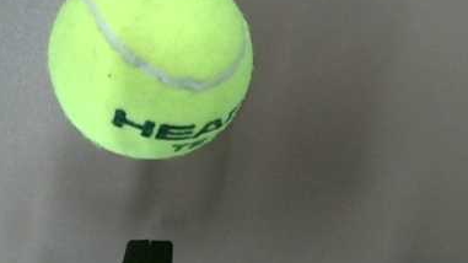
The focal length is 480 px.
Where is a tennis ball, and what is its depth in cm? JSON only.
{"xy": [151, 54], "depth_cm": 13.1}
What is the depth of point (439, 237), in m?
0.202
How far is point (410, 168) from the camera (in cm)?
19.8
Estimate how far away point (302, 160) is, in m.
0.195
